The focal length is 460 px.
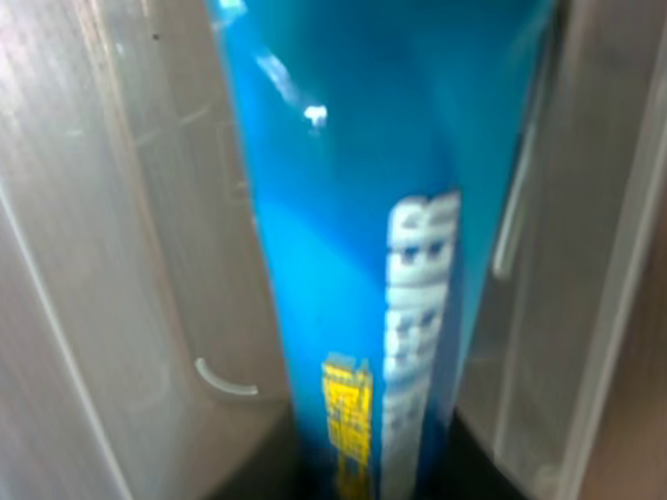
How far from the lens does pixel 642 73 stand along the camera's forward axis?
0.165 m

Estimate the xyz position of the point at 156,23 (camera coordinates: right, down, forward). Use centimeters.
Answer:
(-5.5, -7.1, 14.7)

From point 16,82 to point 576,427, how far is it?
0.305 m

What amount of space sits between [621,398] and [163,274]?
0.822 ft

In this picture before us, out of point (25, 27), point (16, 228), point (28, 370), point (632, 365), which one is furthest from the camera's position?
point (632, 365)

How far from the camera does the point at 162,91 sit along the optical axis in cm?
15.6

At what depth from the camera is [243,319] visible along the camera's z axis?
199 mm

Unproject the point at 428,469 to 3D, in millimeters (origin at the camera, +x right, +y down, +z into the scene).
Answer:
(14, 32, 65)

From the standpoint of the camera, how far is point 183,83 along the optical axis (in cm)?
15.6

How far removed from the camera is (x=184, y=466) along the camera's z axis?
23.5 cm

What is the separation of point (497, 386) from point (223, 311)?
0.472 ft

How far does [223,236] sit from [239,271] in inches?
0.64

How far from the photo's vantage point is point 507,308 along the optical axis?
0.689ft

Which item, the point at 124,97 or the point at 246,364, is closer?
the point at 124,97

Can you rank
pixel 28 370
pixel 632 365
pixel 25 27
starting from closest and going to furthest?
pixel 25 27 < pixel 28 370 < pixel 632 365

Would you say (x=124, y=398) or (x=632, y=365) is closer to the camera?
(x=124, y=398)

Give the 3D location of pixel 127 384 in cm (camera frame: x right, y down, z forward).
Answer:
(-9.1, 6.0, 20.9)

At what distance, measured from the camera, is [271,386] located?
218 millimetres

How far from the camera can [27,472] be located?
0.742ft

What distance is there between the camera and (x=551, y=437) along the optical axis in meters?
0.255

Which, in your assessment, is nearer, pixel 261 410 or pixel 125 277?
pixel 125 277

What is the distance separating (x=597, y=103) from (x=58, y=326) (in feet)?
0.756

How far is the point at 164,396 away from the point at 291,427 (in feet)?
0.537
